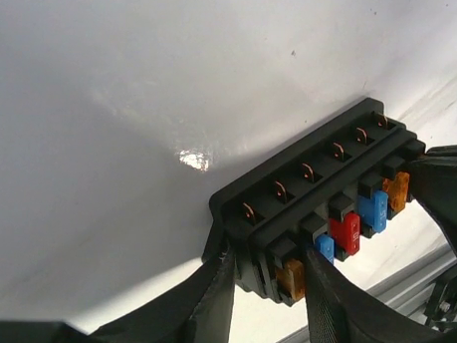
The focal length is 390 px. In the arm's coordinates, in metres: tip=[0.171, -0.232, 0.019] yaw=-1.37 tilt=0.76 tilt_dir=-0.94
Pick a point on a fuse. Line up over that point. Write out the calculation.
Fuse: pixel (325, 244)
Spot straight below the gripper: (252, 251)
Error right in the image ≈ 0.016 m
Error up in the image ≈ 0.008 m
Image right, in the arm's axes = (cos(yaw), sin(yaw)) = (cos(-1.37), sin(-1.37)) = (0.199, -0.980)
Image up, in the arm's axes = (-sin(yaw), cos(yaw)) = (0.980, 0.199)
Move = error right × image right + error up × image up = 0.016 × (0.199, -0.980) + 0.008 × (0.980, 0.199) = (0.011, -0.014) m
Goal = tip + move = (0.171, -0.232) + (0.011, -0.014) = (0.182, -0.246) m
Length of the move = √(0.011² + (-0.014)²) = 0.018 m
Lined up before the move (within 0.02 m)? 0.018 < 0.02, so yes
